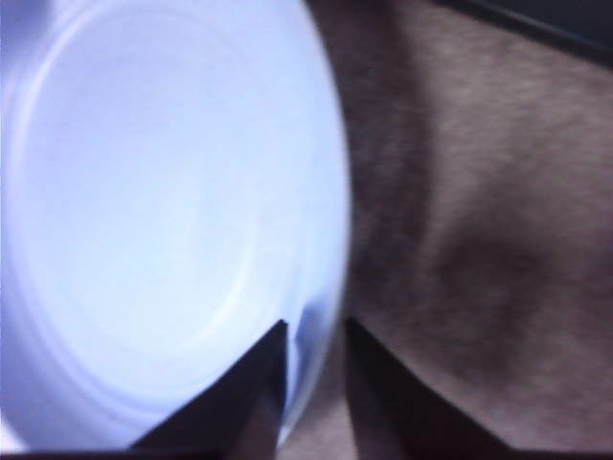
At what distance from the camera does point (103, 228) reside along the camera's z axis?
0.164m

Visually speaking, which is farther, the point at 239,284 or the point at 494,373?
the point at 239,284

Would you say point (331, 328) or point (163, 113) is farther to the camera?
point (163, 113)

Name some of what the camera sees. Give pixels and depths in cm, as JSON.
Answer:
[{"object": "plate", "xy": [172, 193], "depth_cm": 14.8}]

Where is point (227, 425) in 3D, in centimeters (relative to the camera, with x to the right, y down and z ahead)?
(-1.4, 3.3, 7.2)

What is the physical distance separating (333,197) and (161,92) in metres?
0.073

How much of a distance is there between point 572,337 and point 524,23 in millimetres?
72

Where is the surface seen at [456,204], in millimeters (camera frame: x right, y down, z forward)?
(36, -6, 110)

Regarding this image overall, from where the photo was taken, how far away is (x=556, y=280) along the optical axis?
0.102 m

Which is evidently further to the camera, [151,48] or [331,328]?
[151,48]

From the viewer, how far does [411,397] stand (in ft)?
0.260

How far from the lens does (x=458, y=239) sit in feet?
0.364

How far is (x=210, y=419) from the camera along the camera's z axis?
74mm

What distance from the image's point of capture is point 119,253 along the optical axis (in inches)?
6.32

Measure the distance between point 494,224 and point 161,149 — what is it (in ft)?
0.360

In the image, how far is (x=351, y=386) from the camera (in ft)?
0.345

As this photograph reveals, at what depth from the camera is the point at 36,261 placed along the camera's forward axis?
7.14 inches

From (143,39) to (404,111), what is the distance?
0.318 feet
